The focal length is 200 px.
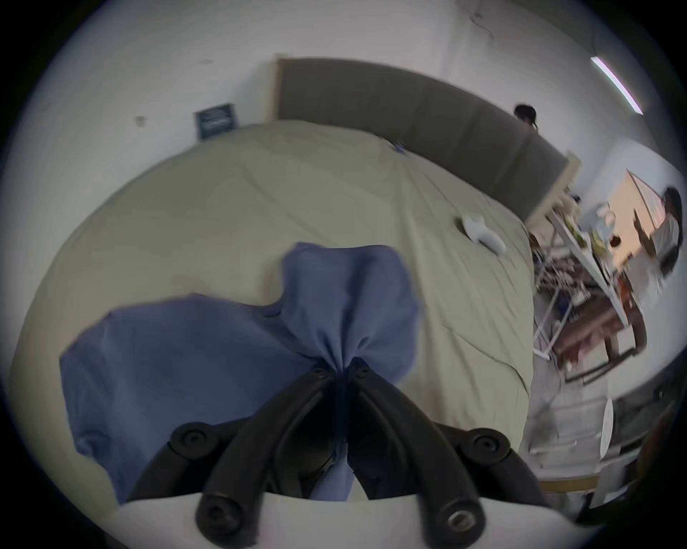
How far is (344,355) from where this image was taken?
11.1 cm

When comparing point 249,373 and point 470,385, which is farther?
point 470,385

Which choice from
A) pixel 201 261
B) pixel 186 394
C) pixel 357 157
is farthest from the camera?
pixel 357 157

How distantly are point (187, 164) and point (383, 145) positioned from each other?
22.49 inches

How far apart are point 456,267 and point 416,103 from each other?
0.514 meters

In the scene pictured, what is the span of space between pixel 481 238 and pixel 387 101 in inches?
19.81

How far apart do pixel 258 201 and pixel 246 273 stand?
0.157m

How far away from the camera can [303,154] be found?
45.2cm

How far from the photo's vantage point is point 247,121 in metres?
0.694

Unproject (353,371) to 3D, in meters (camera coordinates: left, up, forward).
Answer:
(-0.005, -0.047, 0.091)

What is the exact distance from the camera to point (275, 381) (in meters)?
0.164

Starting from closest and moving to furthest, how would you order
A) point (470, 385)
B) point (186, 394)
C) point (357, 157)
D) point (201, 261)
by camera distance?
point (186, 394)
point (470, 385)
point (201, 261)
point (357, 157)

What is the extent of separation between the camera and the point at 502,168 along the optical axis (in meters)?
0.416

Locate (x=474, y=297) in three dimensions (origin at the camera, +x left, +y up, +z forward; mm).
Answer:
(-216, -36, 290)

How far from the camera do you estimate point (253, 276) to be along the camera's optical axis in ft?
0.785

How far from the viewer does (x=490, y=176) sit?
1.497 ft

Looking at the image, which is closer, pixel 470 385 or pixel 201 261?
pixel 470 385

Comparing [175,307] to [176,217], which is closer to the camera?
[175,307]

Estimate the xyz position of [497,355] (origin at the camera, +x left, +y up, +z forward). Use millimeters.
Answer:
(-232, -122, 234)

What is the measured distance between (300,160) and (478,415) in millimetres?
588

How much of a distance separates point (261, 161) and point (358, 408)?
1.691 feet

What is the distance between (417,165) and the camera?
49.4cm

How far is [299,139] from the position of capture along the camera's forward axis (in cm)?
51.3
